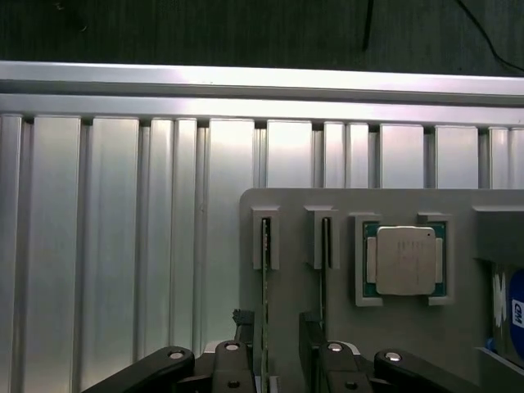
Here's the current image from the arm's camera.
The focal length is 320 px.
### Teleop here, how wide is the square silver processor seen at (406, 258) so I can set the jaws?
4 cm

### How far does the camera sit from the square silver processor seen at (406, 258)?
20 cm

